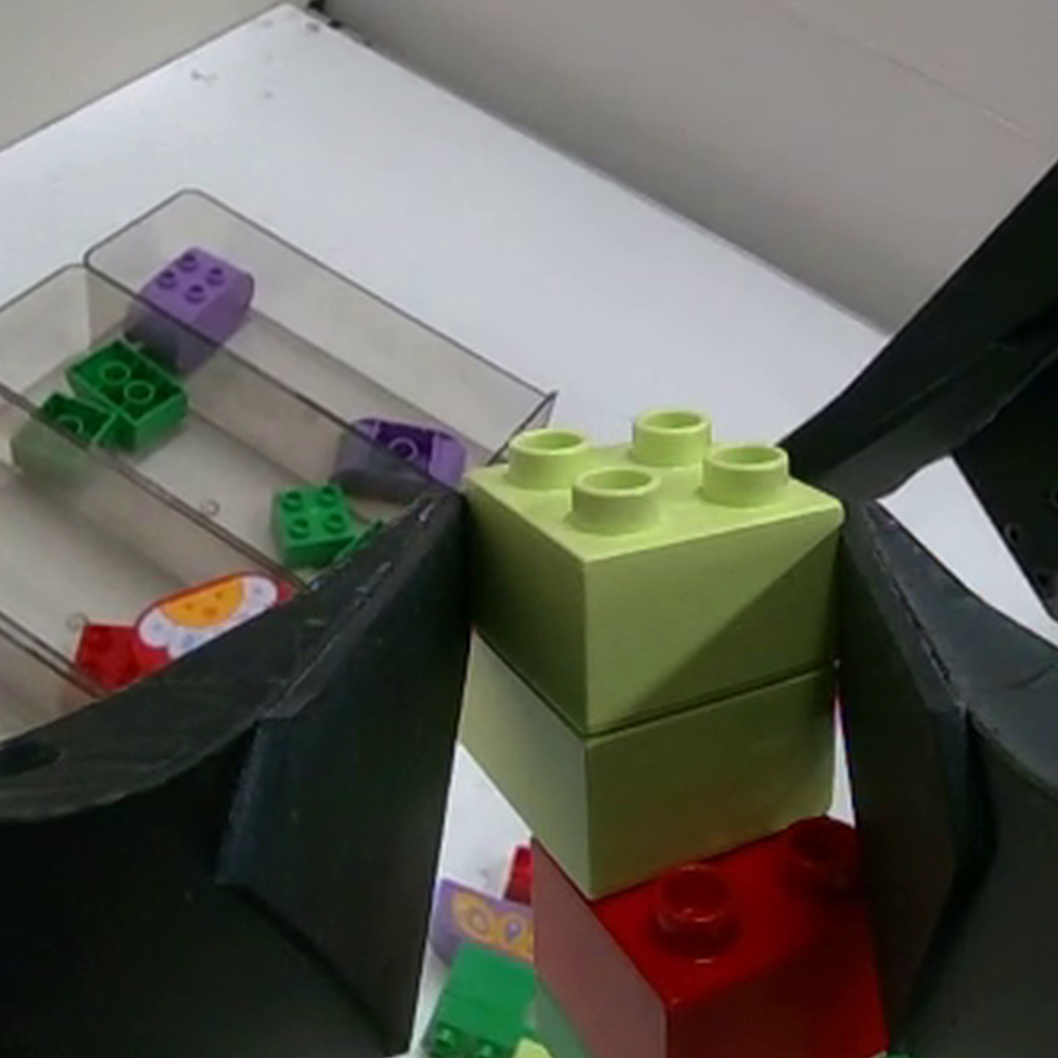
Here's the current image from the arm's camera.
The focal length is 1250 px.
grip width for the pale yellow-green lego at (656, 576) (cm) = 4.0
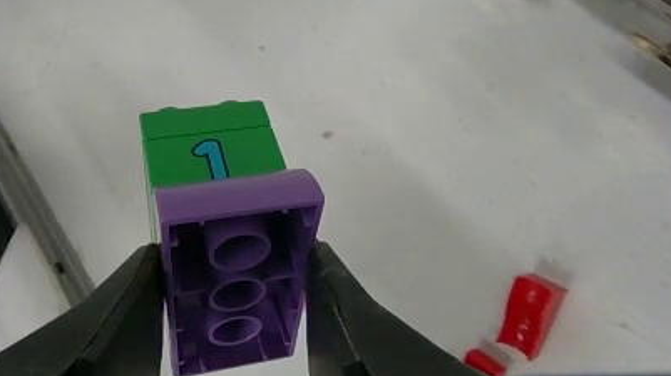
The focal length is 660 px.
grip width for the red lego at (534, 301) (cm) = 1.8
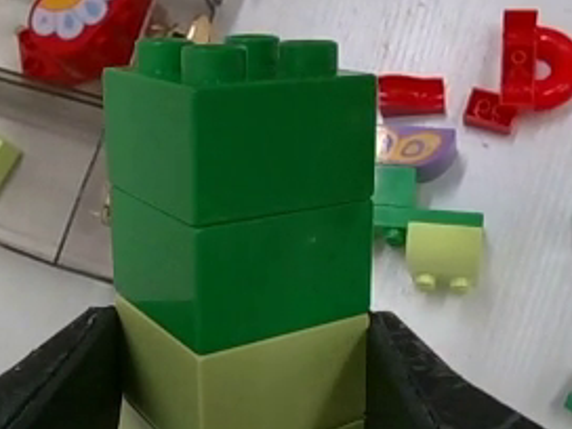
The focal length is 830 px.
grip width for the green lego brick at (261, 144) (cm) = 2.4
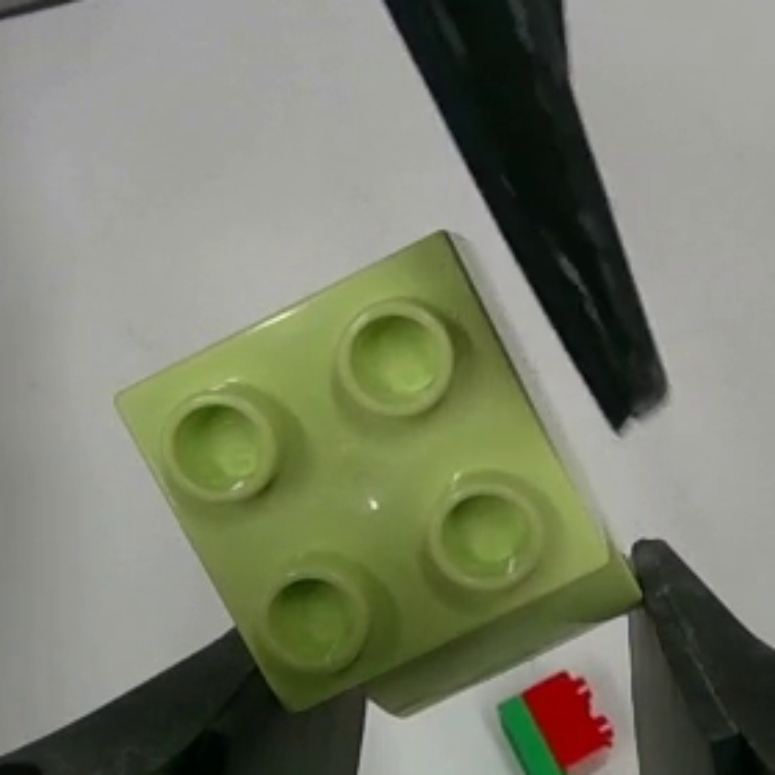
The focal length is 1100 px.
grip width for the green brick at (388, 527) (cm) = 3.1
